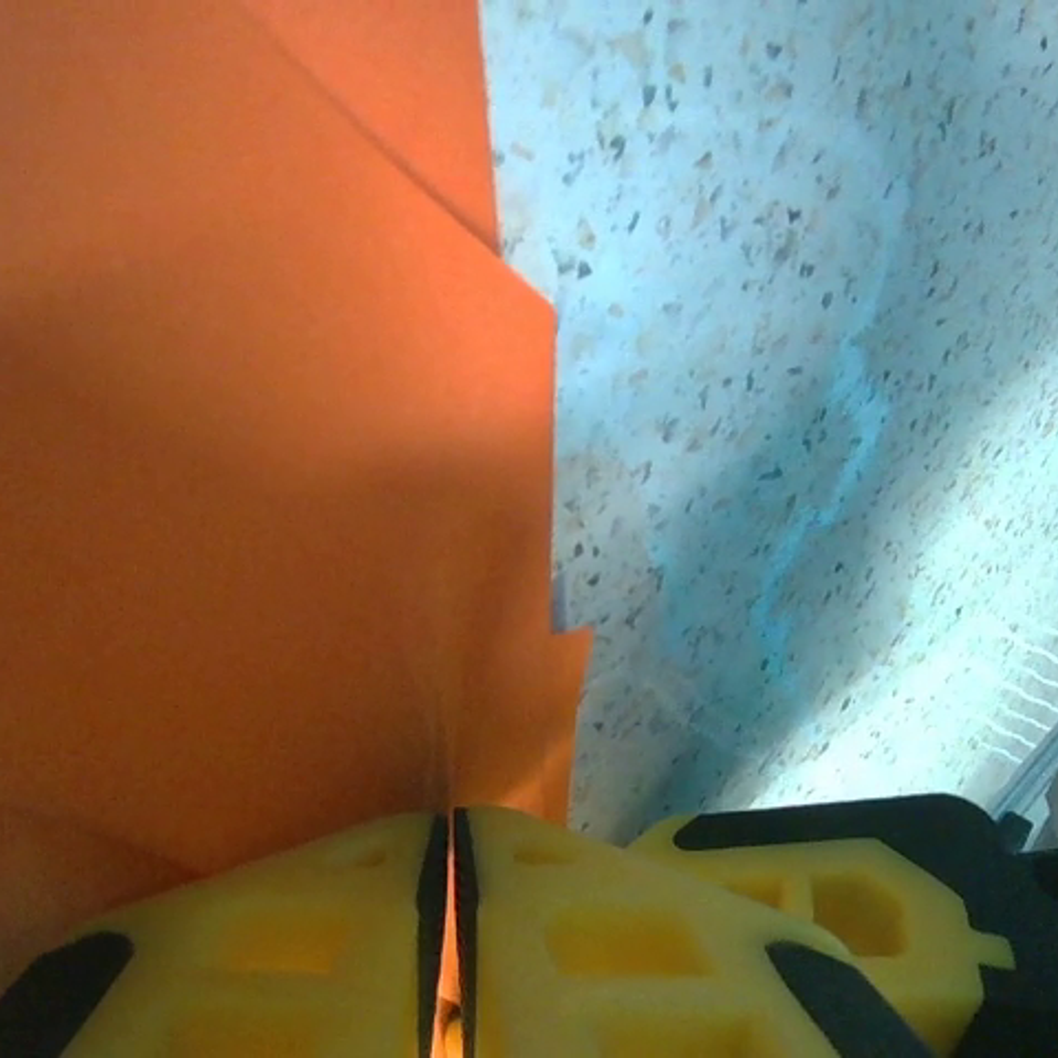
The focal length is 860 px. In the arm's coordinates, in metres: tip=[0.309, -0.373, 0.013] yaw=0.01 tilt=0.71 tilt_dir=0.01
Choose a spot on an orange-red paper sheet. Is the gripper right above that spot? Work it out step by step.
Orange-red paper sheet: at (142, 364)
Where the gripper would land: (430, 829)
Offset right in the image ≈ -0.024 m
Offset up in the image ≈ 0.057 m
Image right, in the arm's axes = (cos(yaw), sin(yaw)) = (cos(0.01), sin(0.01)) = (1.000, 0.010)
Image up, in the arm's axes = (-sin(yaw), cos(yaw)) = (-0.010, 1.000)
Move = offset right × image right + offset up × image up = -0.024 × (1.000, 0.010) + 0.057 × (-0.010, 1.000) = (-0.025, 0.057) m
New position = tip + move = (0.309, -0.373) + (-0.025, 0.057) = (0.284, -0.316) m
Distance to move = √((-0.025)² + 0.057²) = 0.062 m
Lined up (within 0.02 m)? 0.062 ≥ 0.02, so no
